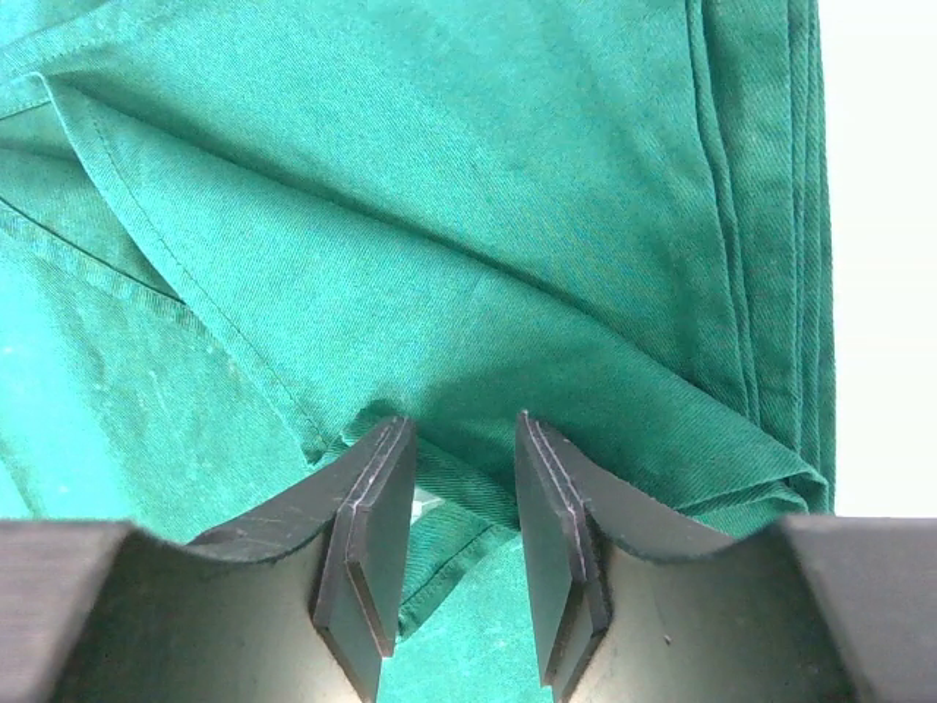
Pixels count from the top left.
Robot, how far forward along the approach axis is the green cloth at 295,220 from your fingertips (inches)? 1.6 in.
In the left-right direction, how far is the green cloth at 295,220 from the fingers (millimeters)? That's 41 mm to the left.
